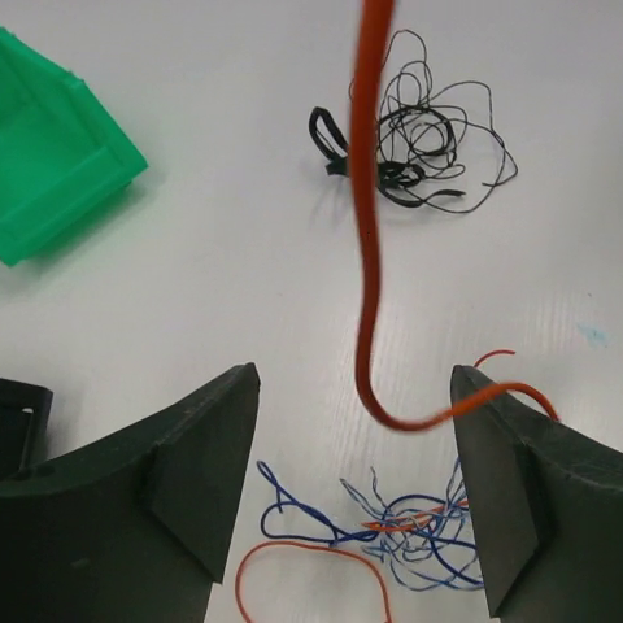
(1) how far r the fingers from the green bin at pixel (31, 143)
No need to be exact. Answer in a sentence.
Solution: The straight-line distance between the gripper tips and the green bin at pixel (31, 143) is 17 inches.
